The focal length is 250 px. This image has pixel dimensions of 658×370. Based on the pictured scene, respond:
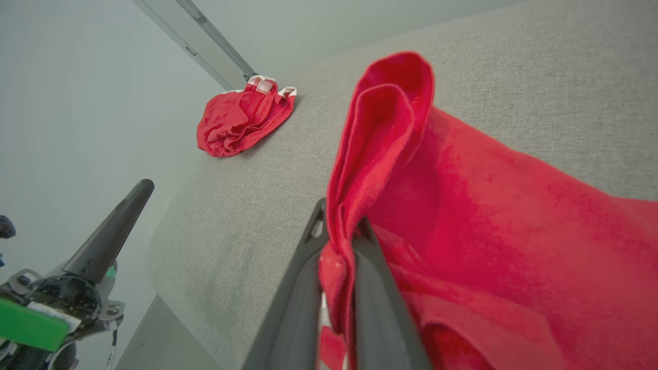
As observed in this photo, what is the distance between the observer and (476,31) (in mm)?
284

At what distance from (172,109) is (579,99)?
1.033 meters

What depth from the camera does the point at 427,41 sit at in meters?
0.323

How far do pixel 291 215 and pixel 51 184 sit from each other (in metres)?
0.816

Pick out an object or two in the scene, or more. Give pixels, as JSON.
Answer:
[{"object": "red cloth", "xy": [489, 205]}]

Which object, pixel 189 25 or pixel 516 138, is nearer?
pixel 516 138

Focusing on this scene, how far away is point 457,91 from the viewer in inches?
9.64

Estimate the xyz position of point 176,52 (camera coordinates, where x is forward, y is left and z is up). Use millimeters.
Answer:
(869, 533, 459)

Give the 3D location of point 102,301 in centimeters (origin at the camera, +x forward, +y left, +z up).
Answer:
(17.9, 16.7, -8.7)

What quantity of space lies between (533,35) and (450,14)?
421mm

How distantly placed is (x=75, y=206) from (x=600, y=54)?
1.095m

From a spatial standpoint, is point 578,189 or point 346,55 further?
point 346,55

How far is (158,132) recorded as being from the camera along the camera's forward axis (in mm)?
855

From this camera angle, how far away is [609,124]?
16.0 cm

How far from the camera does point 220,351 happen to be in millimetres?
276

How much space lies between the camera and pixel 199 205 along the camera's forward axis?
42.8 centimetres

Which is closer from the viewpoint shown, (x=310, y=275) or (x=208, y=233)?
(x=310, y=275)

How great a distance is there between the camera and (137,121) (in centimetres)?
80.5
